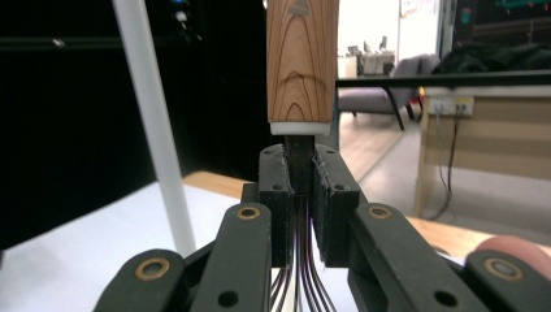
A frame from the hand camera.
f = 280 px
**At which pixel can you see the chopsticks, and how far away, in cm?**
I can't find the chopsticks in this picture.

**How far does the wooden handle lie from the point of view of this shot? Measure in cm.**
Around 9 cm.

